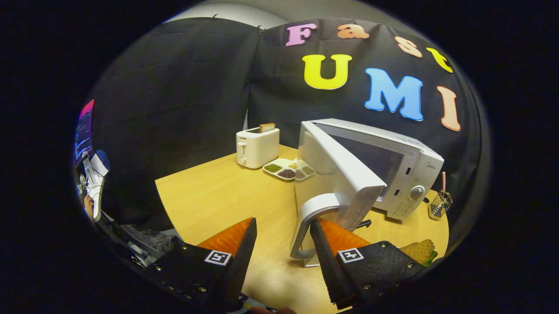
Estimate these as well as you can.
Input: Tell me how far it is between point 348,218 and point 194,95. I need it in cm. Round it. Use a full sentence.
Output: Measured point to point, point 348,218 and point 194,95 are 105cm apart.
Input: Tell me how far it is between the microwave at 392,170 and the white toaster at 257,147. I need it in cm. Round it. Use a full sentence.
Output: Measured point to point, the microwave at 392,170 and the white toaster at 257,147 are 51cm apart.
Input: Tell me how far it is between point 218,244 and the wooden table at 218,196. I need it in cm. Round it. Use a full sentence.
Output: Measured point to point, point 218,244 and the wooden table at 218,196 are 39cm apart.
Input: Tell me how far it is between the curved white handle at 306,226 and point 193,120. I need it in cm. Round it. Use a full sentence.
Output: Measured point to point, the curved white handle at 306,226 and point 193,120 are 100cm apart.
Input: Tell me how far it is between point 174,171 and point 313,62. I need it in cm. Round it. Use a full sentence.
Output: Measured point to point, point 174,171 and point 313,62 are 128cm apart.
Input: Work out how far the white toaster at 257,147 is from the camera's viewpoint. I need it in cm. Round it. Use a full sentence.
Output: The z-distance from the camera to the white toaster at 257,147 is 59cm.
